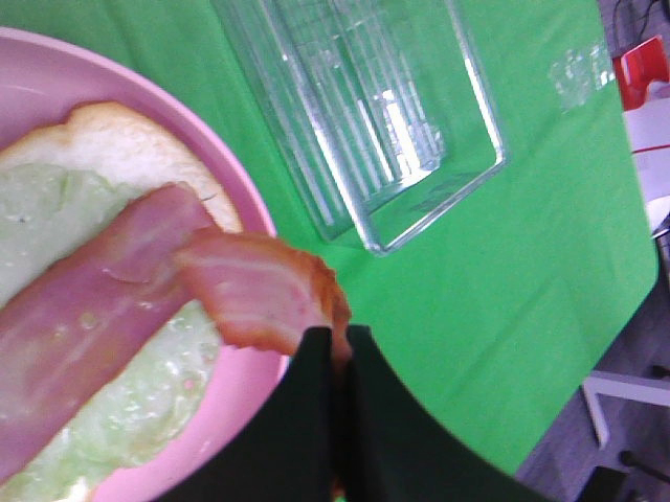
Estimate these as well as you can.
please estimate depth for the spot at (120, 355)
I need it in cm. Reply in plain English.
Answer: About 18.9 cm.
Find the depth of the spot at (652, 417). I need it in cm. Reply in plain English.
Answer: 194.9 cm.
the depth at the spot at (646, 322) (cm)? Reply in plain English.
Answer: The depth is 197.5 cm.
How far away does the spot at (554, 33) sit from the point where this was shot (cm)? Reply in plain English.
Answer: Looks like 46.9 cm.
